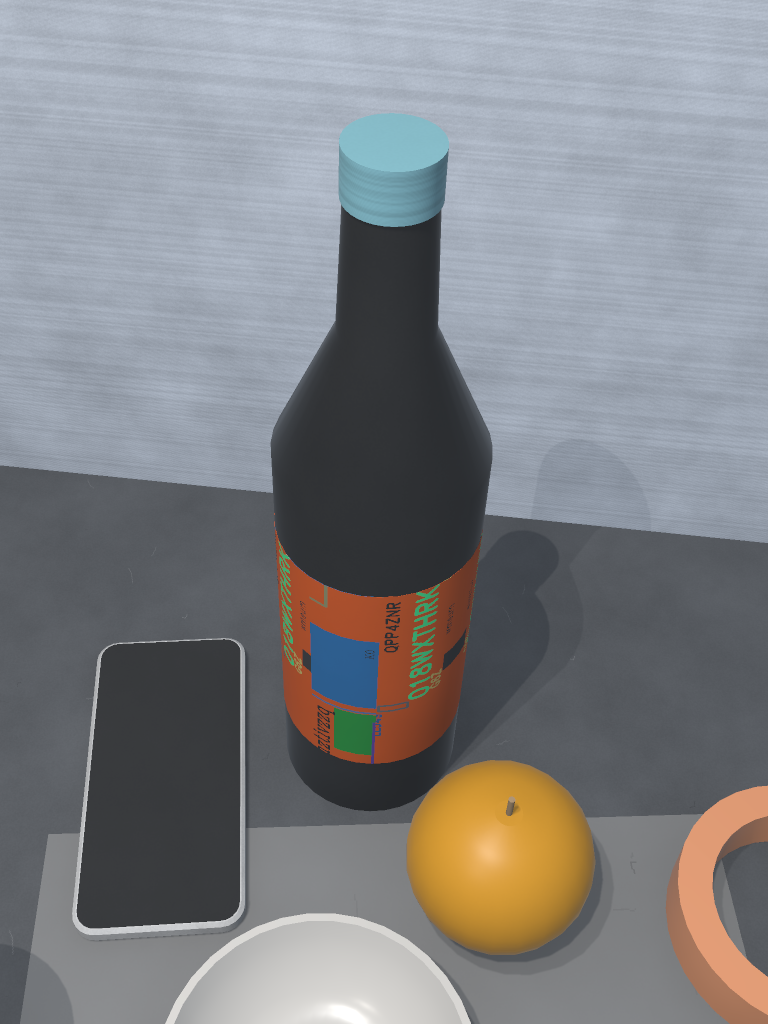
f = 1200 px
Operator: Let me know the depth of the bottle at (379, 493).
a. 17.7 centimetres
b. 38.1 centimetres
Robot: b.
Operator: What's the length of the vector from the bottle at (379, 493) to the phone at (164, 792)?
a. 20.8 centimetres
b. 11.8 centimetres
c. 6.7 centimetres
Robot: a.
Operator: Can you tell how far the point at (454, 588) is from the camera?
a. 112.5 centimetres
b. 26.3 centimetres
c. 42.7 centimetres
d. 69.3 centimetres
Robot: c.
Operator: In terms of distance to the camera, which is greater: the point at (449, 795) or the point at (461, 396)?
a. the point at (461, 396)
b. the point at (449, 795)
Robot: b.
